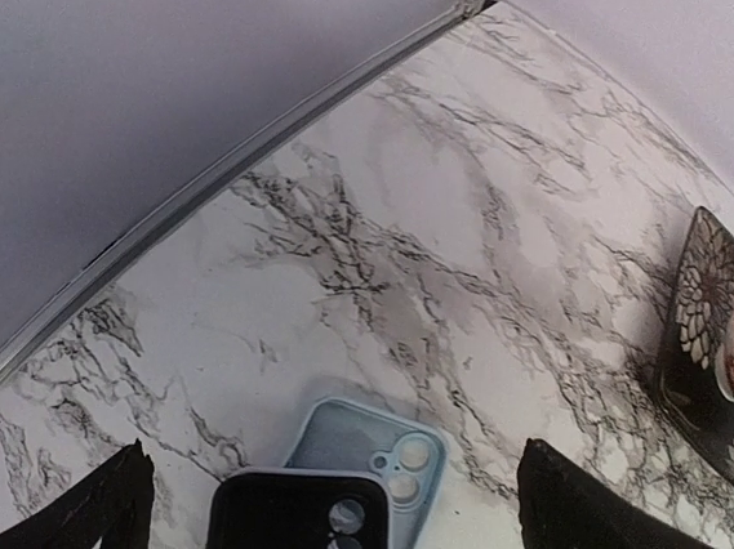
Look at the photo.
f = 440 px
The left-right offset of the phone case at (350, 436) with respect to the end effector is 8 mm to the right.
The forward offset of the phone case at (350, 436) from the gripper's fingertips along the approach axis is 82 mm.
